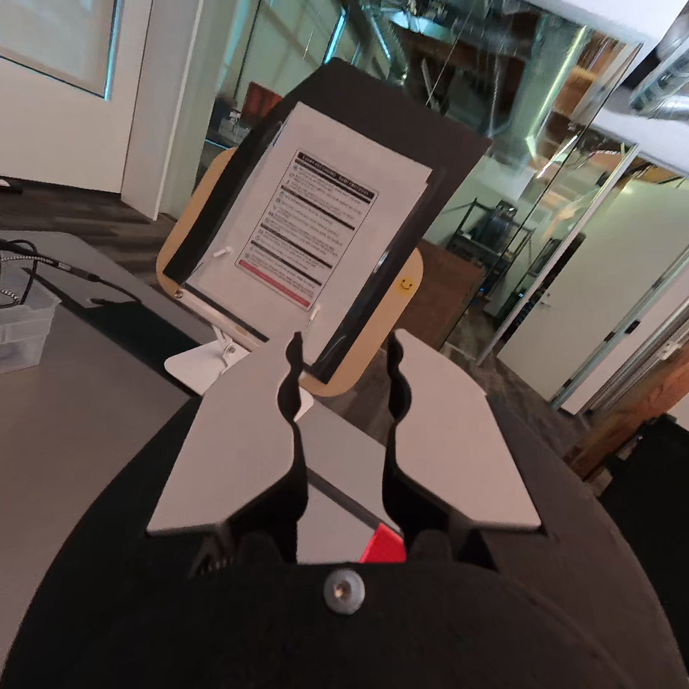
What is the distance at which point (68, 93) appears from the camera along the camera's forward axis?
251.8cm

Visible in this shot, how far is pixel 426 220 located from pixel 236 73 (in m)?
4.42

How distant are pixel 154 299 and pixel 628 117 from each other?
4.05 meters

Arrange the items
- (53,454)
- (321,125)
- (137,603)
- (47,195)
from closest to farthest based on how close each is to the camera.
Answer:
1. (137,603)
2. (53,454)
3. (321,125)
4. (47,195)

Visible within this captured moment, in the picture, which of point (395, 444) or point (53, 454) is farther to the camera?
point (53, 454)

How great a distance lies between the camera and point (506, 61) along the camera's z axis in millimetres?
3850

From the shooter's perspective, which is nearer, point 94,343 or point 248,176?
point 248,176

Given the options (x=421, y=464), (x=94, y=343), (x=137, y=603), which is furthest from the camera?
(x=94, y=343)

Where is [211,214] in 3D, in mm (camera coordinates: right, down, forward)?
(-186, -181, 489)

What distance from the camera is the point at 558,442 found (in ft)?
9.81

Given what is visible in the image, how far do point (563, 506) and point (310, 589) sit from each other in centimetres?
4.9

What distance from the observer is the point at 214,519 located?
0.06 metres

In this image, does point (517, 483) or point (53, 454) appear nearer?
point (517, 483)

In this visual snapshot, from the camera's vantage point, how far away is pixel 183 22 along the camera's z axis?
2615 millimetres

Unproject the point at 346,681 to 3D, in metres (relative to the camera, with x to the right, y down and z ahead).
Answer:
(0.000, 0.041, 0.041)

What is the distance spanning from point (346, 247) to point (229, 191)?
0.19 m

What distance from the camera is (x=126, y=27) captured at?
8.579 ft

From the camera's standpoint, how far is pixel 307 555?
1.289 feet

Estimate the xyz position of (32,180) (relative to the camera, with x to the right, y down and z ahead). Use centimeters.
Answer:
(-236.7, -123.8, 267.7)

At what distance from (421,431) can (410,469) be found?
0.01 metres

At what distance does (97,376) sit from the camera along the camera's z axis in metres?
0.47

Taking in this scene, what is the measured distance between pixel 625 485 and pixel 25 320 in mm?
994

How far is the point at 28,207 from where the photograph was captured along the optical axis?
2.33m
